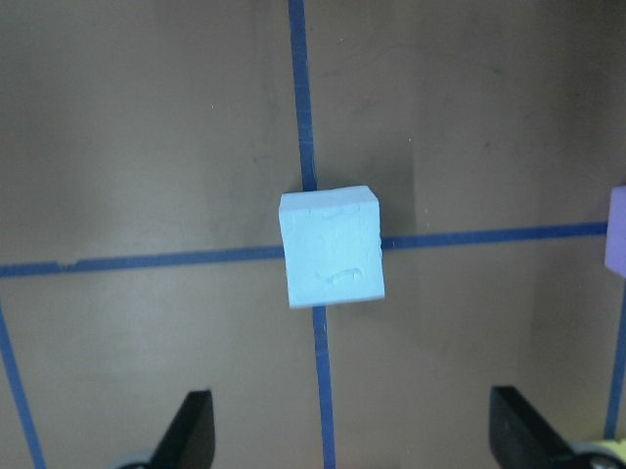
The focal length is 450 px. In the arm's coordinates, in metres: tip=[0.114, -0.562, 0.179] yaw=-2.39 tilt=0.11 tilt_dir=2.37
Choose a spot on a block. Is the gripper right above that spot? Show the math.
Block: at (329, 227)
Going straight down, the gripper lands at: (333, 285)
Error right in the image: about -0.003 m
Error up in the image: about 0.037 m
Image right, in the arm's axes = (cos(yaw), sin(yaw)) = (cos(-2.39), sin(-2.39)) = (-0.731, -0.683)
Image up, in the arm's axes = (-sin(yaw), cos(yaw)) = (0.683, -0.731)
Move = error right * image right + error up * image up = -0.003 * (-0.731, -0.683) + 0.037 * (0.683, -0.731) = (0.027, -0.025) m
Goal = tip + move = (0.114, -0.562) + (0.027, -0.025) = (0.141, -0.587) m
Distance to move = sqrt(0.027^2 + (-0.025)^2) = 0.037 m
Lined up (within 0.02 m)? 0.037 >= 0.02, so no
